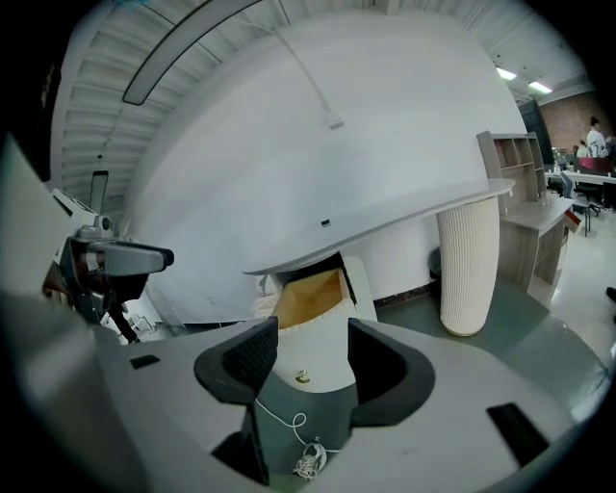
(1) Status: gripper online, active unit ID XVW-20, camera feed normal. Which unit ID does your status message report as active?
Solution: XVW-20
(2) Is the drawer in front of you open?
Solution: Yes, it's open.
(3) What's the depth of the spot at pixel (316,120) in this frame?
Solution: 73.7 centimetres
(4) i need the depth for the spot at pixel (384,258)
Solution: 89.6 centimetres
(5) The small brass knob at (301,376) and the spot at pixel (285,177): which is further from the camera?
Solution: the spot at pixel (285,177)
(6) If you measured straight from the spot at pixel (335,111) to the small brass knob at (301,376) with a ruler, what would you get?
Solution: 117.1 centimetres
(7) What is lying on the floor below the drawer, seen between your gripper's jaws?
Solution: A white cable
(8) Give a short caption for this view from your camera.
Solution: Robot gripper facing an open drawer in an office
